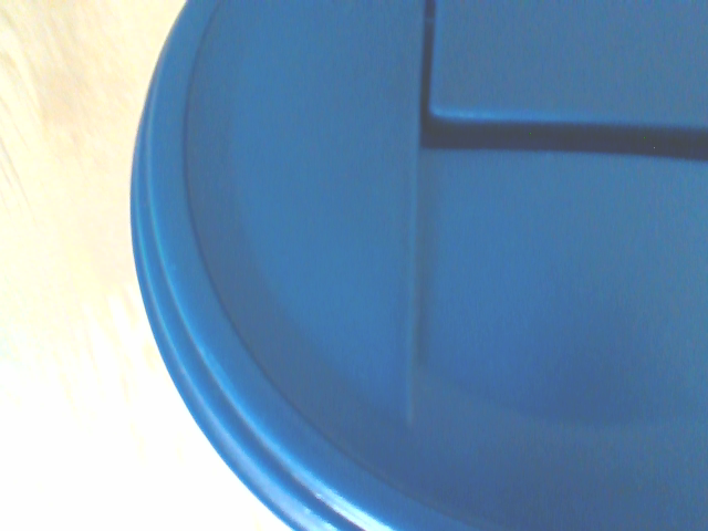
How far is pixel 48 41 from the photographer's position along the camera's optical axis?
0.919ft

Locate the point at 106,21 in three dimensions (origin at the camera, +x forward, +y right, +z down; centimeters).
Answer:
(27.9, -10.2, -9.8)

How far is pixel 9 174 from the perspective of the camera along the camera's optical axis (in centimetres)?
29.9

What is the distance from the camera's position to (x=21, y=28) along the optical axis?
27.8cm

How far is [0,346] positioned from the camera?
33.0 cm

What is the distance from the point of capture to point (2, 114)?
290 millimetres

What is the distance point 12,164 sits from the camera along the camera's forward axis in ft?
0.977

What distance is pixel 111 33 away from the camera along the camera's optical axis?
0.920 ft

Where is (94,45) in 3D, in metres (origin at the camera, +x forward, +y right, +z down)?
(0.282, -0.108, -0.089)

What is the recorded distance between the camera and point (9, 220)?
307 millimetres

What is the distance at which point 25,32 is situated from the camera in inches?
10.95

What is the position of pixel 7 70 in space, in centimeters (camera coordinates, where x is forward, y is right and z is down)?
(28.3, -14.6, -7.9)
